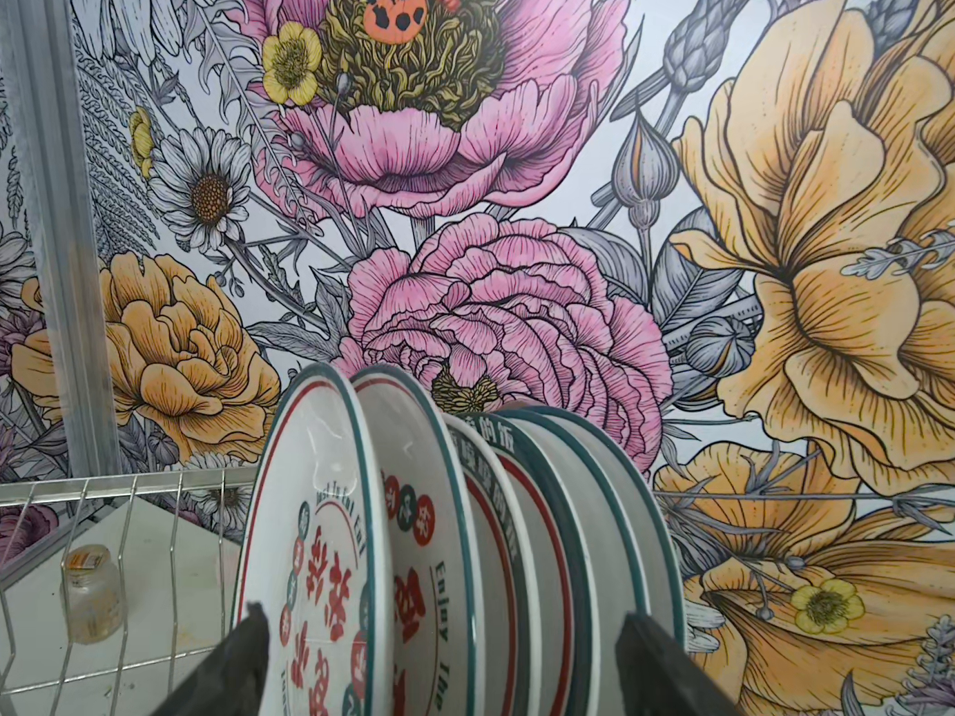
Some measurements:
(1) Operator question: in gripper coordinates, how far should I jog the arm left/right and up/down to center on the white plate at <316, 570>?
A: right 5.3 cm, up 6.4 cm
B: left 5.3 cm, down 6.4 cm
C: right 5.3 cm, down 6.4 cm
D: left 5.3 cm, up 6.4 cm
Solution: B
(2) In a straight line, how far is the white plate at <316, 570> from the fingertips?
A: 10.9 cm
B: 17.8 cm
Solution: A
